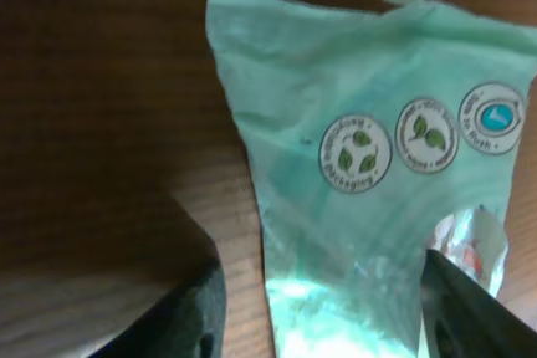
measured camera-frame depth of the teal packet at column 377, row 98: 10.0 centimeters
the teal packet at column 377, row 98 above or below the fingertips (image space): above
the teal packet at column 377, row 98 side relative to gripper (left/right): right
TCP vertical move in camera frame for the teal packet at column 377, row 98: up
